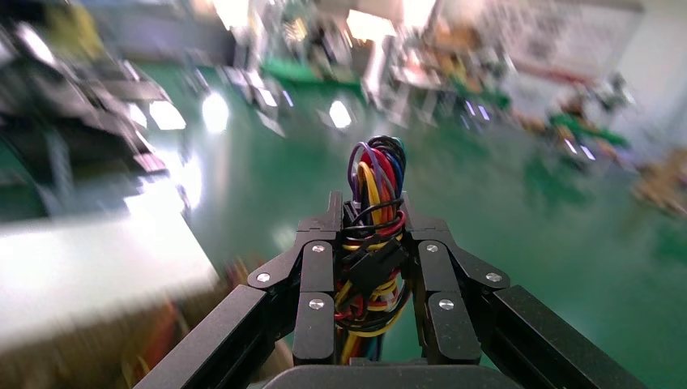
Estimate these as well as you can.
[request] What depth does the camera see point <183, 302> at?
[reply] approx. 512 millimetres
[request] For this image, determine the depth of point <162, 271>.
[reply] approx. 870 millimetres
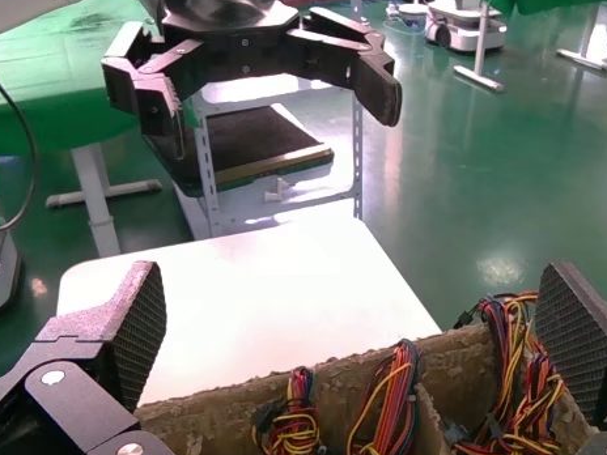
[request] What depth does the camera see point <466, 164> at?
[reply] approx. 2834 millimetres
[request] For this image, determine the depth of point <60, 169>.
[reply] approx. 2949 millimetres
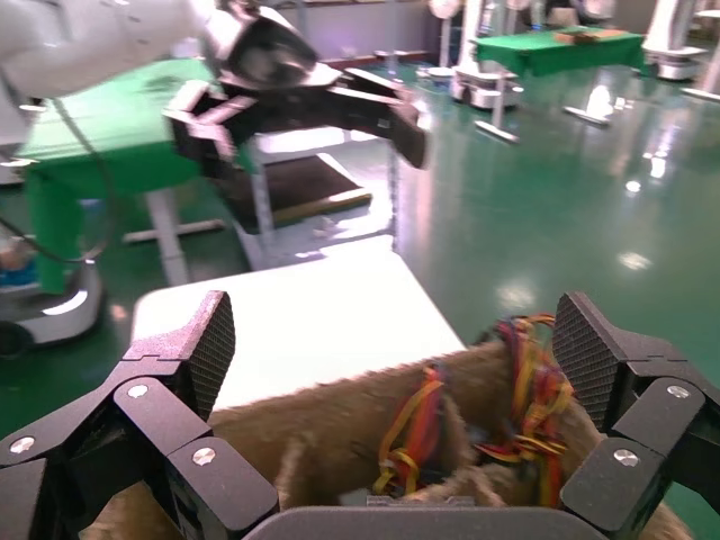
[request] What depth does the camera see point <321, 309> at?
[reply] approx. 1014 millimetres
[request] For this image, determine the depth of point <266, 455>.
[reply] approx. 446 millimetres
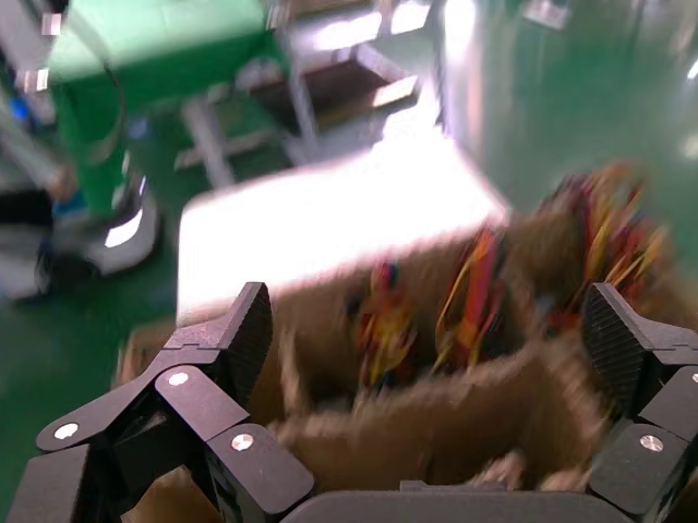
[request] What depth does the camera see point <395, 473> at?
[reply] approx. 369 millimetres
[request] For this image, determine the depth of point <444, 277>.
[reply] approx. 388 millimetres
